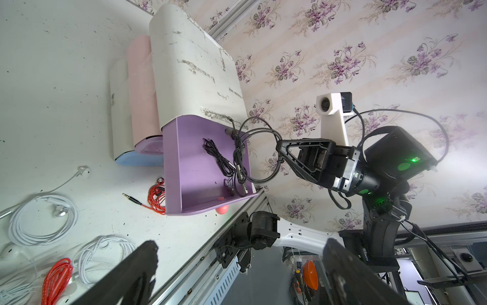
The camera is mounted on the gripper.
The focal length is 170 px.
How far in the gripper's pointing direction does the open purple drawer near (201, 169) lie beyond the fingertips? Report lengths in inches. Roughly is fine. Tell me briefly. Close to 8 inches.
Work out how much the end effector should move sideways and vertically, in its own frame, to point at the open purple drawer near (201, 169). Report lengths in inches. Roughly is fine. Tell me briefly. Move 3 inches left and 3 inches down.
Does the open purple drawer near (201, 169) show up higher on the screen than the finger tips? Yes.
